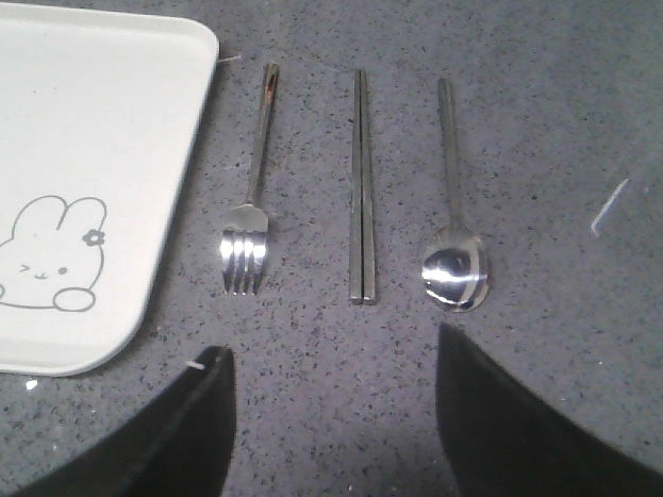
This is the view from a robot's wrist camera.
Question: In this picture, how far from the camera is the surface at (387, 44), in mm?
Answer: about 397mm

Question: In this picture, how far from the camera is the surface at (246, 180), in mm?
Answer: about 318mm

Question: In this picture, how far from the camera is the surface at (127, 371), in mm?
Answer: about 250mm

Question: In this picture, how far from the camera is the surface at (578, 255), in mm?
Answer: about 300mm

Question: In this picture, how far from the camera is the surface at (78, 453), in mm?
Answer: about 229mm

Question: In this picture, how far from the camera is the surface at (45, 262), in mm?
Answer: about 278mm

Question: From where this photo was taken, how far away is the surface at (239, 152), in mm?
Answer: about 329mm

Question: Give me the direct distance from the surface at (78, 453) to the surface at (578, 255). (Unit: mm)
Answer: about 273mm

